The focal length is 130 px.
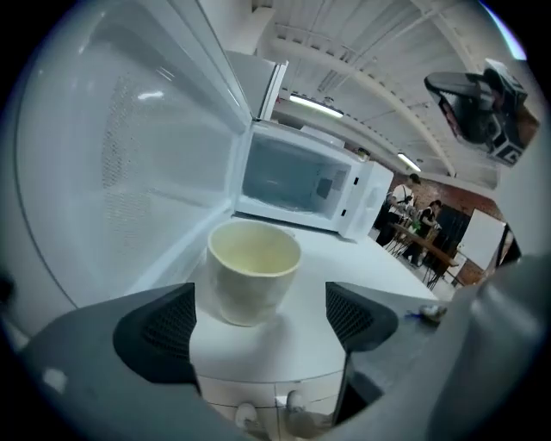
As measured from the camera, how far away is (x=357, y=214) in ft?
1.146

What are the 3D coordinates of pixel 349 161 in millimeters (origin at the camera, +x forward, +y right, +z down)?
(317, 197, -157)

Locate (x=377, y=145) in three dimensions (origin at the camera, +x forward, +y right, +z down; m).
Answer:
(3.240, 3.217, -2.356)

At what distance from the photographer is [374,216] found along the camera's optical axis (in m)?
0.353

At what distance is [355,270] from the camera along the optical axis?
10.17 inches

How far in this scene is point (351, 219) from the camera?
1.177ft

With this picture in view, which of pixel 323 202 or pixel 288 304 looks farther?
pixel 323 202

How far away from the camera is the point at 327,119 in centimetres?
310.4

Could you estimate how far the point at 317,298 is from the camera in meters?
0.169

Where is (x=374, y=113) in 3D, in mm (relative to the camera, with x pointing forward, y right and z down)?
(2113, 2266, -2473)

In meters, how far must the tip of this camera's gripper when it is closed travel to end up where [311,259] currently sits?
0.165

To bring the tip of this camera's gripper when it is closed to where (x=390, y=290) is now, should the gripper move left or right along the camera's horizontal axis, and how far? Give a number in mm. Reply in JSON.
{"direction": "right", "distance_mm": 238}

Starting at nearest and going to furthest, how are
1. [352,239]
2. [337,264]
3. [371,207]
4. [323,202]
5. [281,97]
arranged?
[337,264]
[371,207]
[352,239]
[323,202]
[281,97]

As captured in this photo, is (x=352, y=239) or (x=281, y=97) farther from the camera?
(x=281, y=97)

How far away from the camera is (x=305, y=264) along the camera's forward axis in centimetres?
23.8

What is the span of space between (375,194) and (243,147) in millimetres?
381

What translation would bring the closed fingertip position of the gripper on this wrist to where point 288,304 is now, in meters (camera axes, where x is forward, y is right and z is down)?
(0.041, 0.006, 0.061)

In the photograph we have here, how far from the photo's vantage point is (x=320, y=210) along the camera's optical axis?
0.450 meters

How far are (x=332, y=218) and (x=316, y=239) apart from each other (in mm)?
96

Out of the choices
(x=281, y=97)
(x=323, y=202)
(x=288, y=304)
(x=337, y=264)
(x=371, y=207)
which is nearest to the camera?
(x=288, y=304)

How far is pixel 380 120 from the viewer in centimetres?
223.2

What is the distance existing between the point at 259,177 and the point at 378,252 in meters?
0.551

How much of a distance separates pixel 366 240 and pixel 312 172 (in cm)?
36.7

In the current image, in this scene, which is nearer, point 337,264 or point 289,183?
point 337,264

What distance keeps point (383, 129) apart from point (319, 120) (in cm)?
182.9

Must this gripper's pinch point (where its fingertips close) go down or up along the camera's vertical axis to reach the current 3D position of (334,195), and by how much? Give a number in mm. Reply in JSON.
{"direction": "up", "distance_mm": 127}

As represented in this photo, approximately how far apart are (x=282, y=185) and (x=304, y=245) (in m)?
0.346
